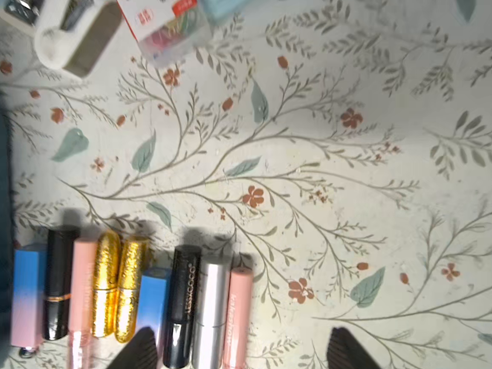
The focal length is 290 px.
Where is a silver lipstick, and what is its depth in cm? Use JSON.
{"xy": [214, 267], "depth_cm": 20.4}
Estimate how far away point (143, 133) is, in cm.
22.6
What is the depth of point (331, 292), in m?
0.219
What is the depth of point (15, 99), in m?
0.232
